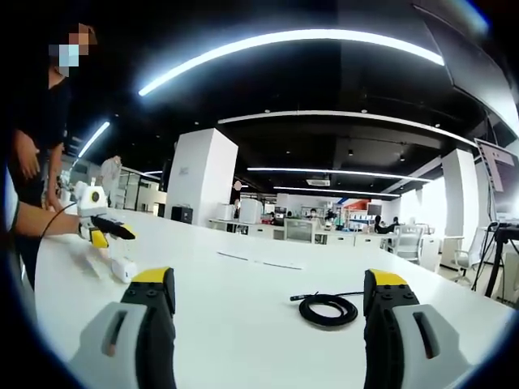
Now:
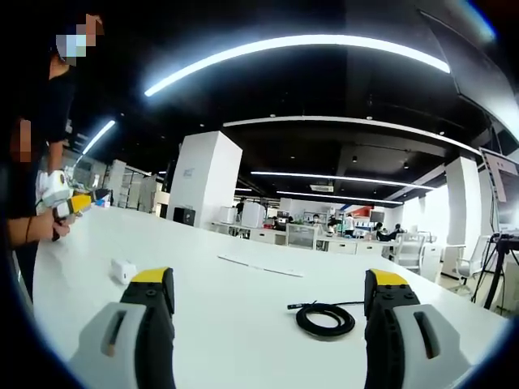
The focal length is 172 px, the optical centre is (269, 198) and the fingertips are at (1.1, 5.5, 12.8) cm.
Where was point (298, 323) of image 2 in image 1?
[301, 314]
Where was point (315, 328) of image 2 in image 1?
[317, 318]
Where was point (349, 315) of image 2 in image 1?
[351, 305]
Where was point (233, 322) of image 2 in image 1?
[236, 315]
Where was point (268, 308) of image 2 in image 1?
[268, 300]
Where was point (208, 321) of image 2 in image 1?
[210, 316]
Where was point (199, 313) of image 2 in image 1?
[201, 309]
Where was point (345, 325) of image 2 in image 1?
[347, 314]
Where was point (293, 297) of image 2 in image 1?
[294, 289]
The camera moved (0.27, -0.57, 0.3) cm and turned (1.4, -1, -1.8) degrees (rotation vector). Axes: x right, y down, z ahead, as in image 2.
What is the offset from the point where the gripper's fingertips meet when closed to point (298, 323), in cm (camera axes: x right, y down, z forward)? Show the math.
In image 1: (301, 314)
Lens distortion: too large to triangulate
Depth ≈ 19.6 cm
Right of the camera ≈ 4.2 cm
Down from the camera ≈ 18.0 cm
From the fingertips = (right, down, depth) − fingertips = (4.2, 18.0, 19.6) − (1.1, 5.5, 12.8) = (3.1, 12.5, 6.8) cm
Between the fingers? no
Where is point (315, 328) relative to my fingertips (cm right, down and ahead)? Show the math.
In image 1: (317, 318)
Lens distortion: too large to triangulate
Depth ≈ 17.7 cm
Right of the camera ≈ 6.2 cm
Down from the camera ≈ 17.7 cm
From the fingertips = (right, down, depth) − fingertips = (6.2, 17.7, 17.7) − (1.1, 5.5, 12.8) = (5.1, 12.2, 4.9) cm
Between the fingers? no
